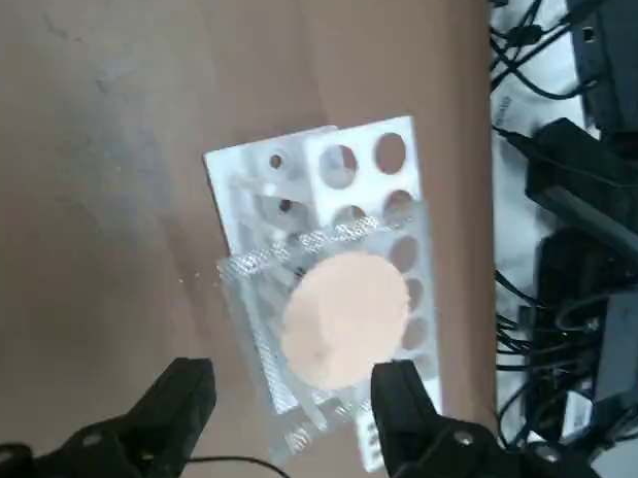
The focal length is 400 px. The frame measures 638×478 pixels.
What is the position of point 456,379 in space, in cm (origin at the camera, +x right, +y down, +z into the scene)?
(15.0, 15.4, 43.1)

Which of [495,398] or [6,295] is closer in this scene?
[6,295]

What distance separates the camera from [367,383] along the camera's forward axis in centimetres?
24.5

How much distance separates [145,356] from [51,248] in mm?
96

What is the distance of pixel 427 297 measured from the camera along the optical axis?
254 millimetres

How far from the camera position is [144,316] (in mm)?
275

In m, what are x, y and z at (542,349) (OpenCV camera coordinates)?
(0.248, 0.123, 0.435)

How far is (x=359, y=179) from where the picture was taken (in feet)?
0.703

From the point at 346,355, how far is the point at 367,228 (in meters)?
0.076

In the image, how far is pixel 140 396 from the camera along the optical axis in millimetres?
285

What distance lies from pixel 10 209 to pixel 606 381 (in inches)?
22.81

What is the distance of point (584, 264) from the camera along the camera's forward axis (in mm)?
425

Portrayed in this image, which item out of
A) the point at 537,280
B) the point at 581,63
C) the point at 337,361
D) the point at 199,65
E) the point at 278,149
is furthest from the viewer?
the point at 537,280

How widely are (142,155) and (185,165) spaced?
0.086 feet

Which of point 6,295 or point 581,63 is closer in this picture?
point 6,295

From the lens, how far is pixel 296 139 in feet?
0.960

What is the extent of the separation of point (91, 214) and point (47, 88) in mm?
75

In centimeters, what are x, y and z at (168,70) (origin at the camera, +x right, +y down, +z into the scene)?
(-9.4, -10.6, 25.0)

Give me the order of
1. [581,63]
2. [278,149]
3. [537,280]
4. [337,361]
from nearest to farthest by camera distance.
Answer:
[337,361]
[278,149]
[581,63]
[537,280]

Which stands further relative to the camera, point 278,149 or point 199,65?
point 278,149

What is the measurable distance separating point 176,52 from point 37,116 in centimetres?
8.9

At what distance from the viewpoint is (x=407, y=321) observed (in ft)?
0.820

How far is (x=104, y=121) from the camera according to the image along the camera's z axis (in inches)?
9.49
